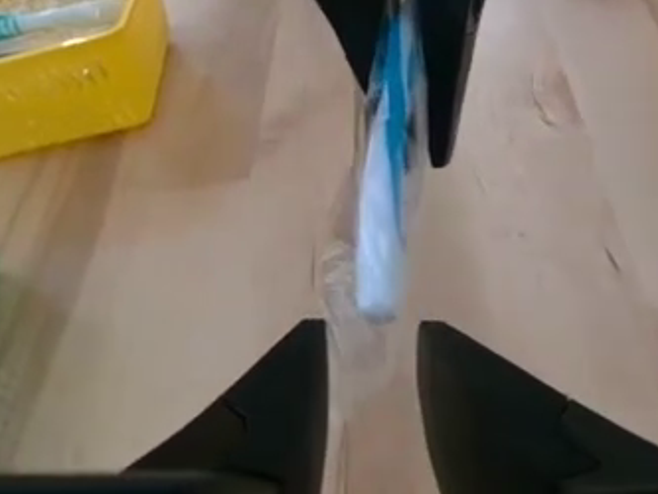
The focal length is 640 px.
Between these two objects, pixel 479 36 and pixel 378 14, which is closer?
pixel 378 14

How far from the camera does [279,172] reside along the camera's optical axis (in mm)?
274

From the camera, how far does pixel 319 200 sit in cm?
25.7

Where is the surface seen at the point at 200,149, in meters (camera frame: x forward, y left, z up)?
(0.298, 0.060, 0.046)

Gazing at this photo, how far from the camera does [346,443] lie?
0.185m

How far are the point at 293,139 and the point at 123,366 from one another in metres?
0.125

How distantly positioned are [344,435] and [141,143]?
0.191 meters

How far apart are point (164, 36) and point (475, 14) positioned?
25.8cm

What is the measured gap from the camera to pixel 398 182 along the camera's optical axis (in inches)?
4.47

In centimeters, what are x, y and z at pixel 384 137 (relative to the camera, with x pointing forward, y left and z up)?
(12.0, -1.0, 2.0)

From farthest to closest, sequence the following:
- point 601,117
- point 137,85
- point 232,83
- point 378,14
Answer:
point 232,83 → point 137,85 → point 601,117 → point 378,14

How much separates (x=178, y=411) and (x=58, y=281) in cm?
9.1

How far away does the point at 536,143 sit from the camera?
252mm

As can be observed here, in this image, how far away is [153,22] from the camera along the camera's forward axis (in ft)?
1.113

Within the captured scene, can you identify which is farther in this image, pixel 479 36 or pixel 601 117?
pixel 479 36

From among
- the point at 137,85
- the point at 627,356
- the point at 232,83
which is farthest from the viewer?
the point at 232,83

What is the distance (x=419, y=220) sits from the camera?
0.239 metres

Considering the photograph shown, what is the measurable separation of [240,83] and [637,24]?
19.0cm

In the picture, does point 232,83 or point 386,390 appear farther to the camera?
point 232,83

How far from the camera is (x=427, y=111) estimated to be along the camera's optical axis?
162 mm

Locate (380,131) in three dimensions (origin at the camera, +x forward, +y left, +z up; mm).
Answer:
(121, -10, 22)

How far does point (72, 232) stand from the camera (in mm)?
278

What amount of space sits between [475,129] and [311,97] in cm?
8.4
